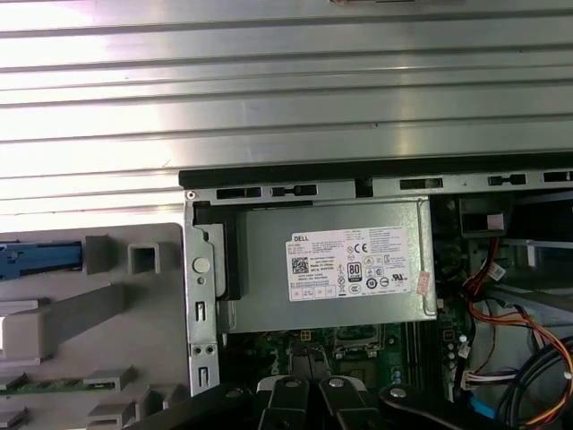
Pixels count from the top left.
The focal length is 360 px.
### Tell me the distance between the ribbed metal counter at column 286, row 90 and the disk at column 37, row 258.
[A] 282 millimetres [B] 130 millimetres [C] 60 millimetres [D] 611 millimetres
[A]

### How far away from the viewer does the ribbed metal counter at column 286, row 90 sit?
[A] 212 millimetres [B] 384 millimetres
[B]

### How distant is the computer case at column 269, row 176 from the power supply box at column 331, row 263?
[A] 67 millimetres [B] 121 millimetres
[A]

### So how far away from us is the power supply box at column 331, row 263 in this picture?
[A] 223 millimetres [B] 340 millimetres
[A]

